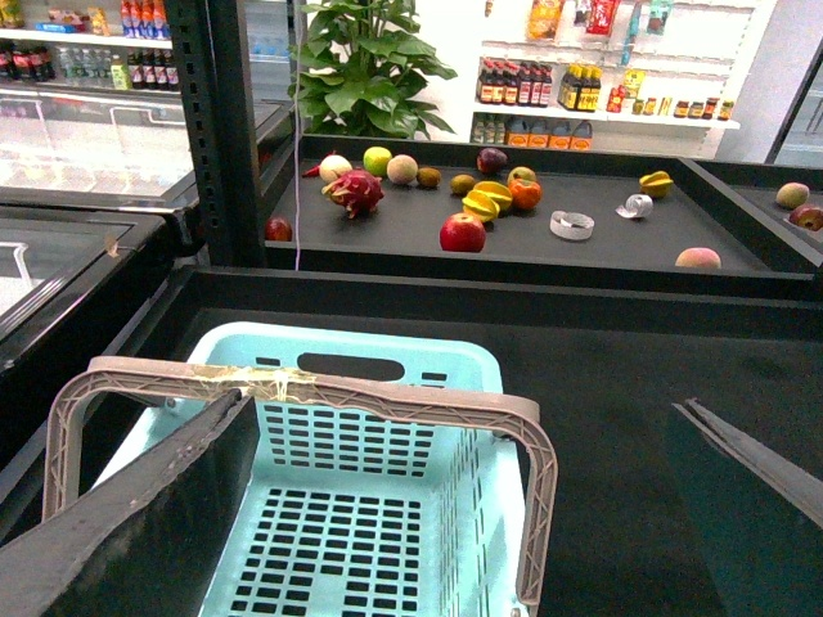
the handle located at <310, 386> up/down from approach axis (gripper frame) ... Down by 10.5 centimetres.
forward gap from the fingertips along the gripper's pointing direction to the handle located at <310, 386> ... 14.3 centimetres.
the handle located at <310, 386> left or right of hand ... Left.
